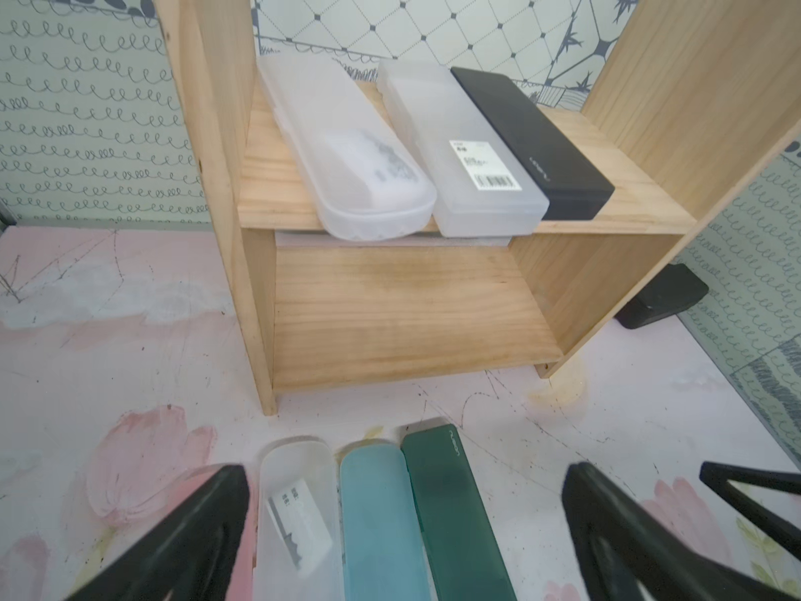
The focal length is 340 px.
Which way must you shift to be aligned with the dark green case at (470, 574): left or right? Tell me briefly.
Easy: right.
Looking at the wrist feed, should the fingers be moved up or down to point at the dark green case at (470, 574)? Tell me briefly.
Needs to go down.
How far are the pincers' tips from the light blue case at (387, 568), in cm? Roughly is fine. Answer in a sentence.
That's about 30 centimetres.
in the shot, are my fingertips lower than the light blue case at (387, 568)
No.
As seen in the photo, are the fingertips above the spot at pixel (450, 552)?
Yes.
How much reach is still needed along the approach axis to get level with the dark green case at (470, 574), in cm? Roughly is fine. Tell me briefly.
11 centimetres along the approach axis.
